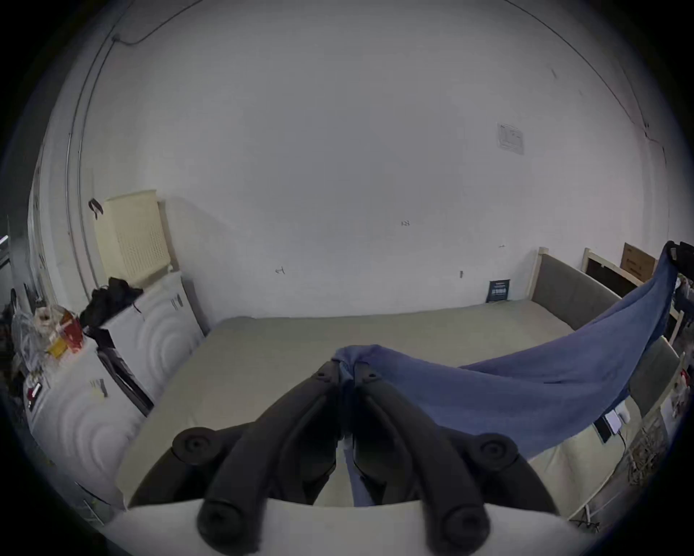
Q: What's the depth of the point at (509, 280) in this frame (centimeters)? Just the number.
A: 104.7
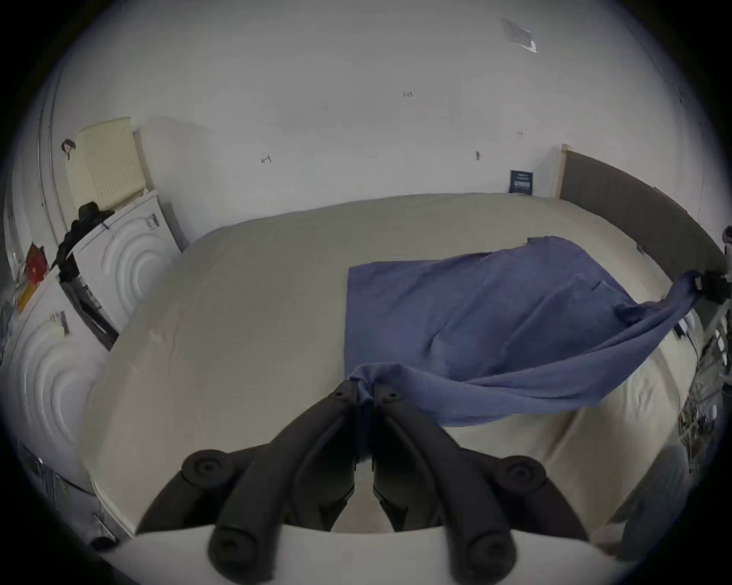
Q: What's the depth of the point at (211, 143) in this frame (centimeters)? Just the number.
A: 66.0
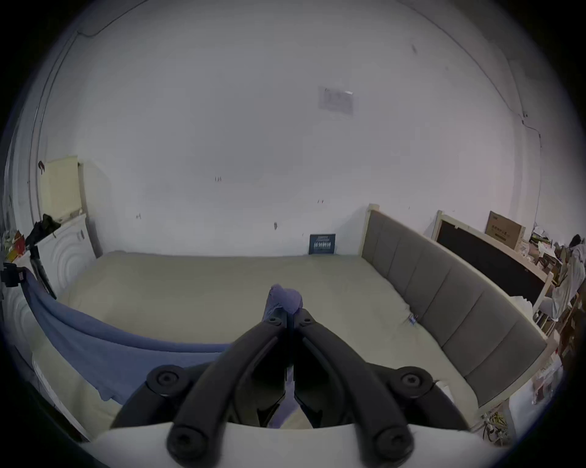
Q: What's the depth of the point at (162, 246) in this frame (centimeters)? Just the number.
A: 99.1
